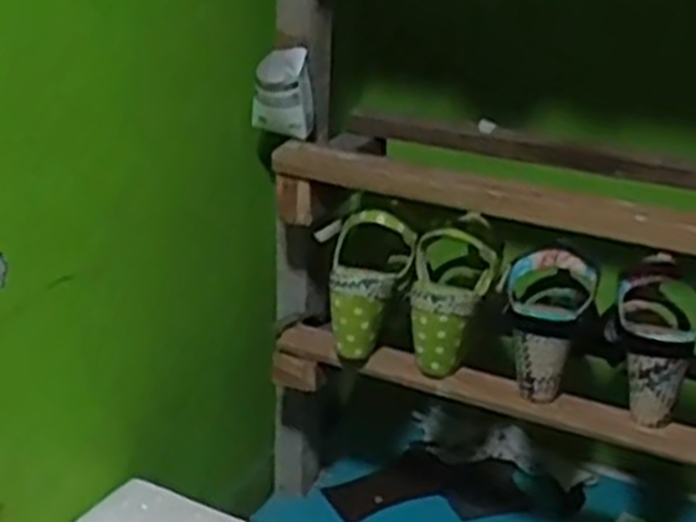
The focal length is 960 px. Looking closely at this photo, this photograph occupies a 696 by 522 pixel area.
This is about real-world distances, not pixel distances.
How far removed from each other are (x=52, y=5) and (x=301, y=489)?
25.23 inches

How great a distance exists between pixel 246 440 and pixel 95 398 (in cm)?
26.3

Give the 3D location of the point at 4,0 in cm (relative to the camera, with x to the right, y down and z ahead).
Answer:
(-24.0, -18.2, 67.2)

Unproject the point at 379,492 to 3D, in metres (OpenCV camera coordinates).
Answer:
(0.038, 0.280, 1.157)

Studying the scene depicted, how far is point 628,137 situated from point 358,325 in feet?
1.12

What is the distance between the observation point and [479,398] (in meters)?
0.92

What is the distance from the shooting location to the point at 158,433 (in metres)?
0.99

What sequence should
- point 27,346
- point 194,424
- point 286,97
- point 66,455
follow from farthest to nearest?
point 194,424 → point 286,97 → point 66,455 → point 27,346

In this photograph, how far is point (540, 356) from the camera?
0.86 metres

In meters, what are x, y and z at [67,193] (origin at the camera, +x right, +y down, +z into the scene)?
(-0.228, -0.055, 0.783)

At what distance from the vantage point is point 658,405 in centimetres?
84.1

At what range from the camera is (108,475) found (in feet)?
2.97

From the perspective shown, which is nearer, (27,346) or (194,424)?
(27,346)

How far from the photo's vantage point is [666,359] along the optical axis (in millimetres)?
821

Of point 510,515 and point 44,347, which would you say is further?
point 510,515

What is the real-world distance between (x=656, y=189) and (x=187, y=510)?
1.760 feet

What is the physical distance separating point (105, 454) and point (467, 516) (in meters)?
0.45

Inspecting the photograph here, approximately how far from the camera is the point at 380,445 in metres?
1.23

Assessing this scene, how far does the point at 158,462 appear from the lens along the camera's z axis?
3.218 feet

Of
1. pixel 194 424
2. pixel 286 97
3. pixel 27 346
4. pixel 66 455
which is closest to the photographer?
pixel 27 346

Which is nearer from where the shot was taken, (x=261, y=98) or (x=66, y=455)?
(x=66, y=455)

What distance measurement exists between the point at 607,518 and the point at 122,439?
1.906 feet

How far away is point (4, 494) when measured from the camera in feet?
2.54
